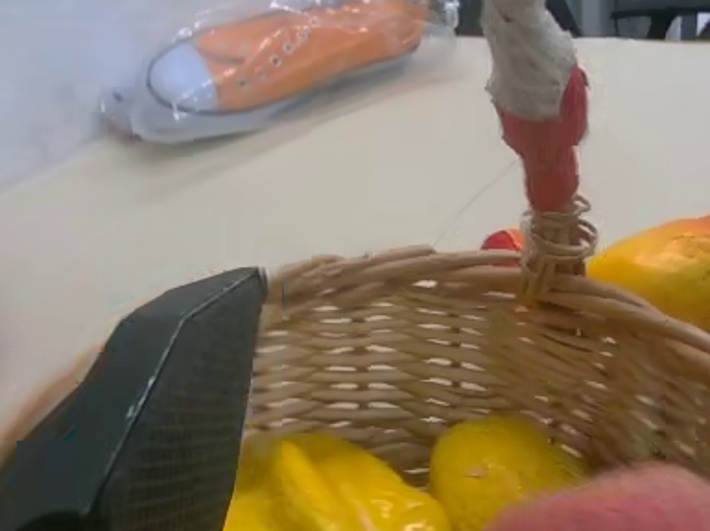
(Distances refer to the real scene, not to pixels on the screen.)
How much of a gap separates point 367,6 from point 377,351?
467mm

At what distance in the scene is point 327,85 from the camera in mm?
644

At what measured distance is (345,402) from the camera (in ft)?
0.793

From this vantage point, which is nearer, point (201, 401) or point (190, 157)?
point (201, 401)

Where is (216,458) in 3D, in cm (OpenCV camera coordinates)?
(-1.5, 2.1, 8.3)

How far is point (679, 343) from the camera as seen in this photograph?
18.1cm

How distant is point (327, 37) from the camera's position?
609 mm

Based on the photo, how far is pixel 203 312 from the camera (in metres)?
0.083

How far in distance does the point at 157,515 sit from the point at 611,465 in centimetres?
17.3

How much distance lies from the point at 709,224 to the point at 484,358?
0.445ft

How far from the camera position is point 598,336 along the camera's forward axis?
0.203 m

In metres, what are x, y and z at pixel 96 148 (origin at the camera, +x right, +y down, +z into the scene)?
(-0.232, -0.106, 0.677)

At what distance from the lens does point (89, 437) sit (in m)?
0.065

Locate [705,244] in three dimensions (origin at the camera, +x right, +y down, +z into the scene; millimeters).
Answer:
(143, -8, 285)

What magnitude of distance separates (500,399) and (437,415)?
23 mm

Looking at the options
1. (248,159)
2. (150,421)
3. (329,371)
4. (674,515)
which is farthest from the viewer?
(248,159)

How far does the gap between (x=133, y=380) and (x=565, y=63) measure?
10.7 cm

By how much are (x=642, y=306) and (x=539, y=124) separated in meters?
0.067

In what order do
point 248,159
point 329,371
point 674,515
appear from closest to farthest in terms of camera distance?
point 674,515 → point 329,371 → point 248,159

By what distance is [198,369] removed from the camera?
0.262 ft

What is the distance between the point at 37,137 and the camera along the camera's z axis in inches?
26.50

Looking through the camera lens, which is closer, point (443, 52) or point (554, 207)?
point (554, 207)

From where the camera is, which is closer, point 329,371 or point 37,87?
point 329,371
